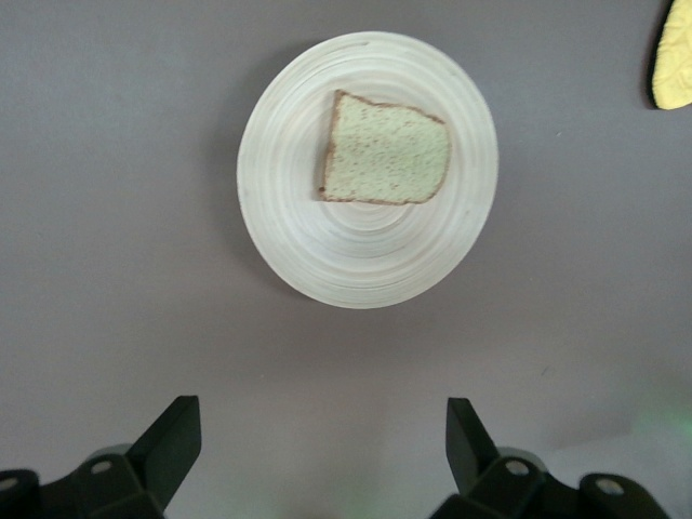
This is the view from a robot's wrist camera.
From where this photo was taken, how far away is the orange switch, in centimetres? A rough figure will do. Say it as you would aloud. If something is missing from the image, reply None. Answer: None
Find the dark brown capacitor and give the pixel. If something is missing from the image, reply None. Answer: None
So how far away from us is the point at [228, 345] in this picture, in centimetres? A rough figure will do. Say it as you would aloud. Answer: fifty-two centimetres
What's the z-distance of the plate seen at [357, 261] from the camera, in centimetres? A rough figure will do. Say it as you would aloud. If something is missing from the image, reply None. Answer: fifty-one centimetres
